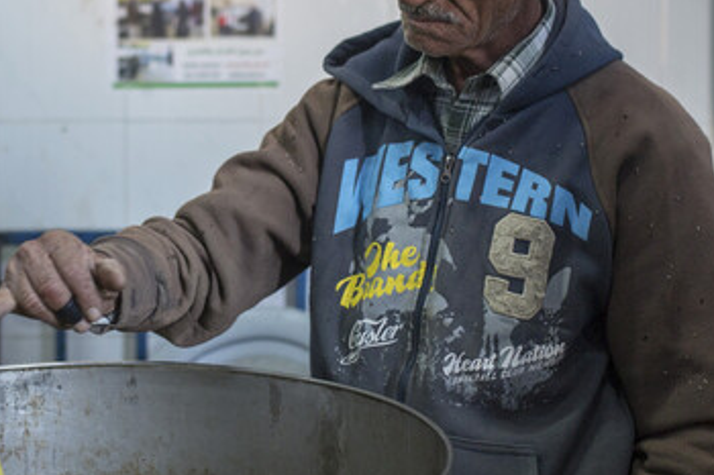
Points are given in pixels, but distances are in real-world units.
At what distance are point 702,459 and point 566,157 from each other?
1.01 ft

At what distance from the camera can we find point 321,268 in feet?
4.34

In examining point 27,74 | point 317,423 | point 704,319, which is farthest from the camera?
point 27,74

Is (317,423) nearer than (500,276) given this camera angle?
Yes

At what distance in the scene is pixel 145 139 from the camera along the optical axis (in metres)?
2.22

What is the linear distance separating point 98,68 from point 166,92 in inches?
5.0

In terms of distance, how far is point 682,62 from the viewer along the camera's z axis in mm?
2447

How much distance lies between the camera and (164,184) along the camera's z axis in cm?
223

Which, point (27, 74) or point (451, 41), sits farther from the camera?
point (27, 74)

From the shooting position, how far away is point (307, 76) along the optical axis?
2257mm

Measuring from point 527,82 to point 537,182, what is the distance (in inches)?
4.0

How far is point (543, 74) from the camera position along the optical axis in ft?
4.14

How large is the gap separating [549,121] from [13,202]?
3.98 feet

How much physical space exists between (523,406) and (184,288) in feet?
1.14

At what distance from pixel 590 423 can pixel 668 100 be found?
1.07 ft

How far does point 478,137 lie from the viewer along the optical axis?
50.0 inches

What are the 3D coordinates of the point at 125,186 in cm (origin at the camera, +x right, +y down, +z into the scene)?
(-41, -9, 222)

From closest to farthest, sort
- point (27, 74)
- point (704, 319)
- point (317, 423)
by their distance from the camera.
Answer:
1. point (317, 423)
2. point (704, 319)
3. point (27, 74)

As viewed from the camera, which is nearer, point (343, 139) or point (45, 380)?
point (45, 380)

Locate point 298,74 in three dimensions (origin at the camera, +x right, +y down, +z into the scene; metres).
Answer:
(-0.11, -0.29, 2.26)

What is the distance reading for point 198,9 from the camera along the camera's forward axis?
2.21 m

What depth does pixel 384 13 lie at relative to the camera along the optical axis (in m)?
2.27

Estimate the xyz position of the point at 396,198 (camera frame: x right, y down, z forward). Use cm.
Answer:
(4, -4, 129)
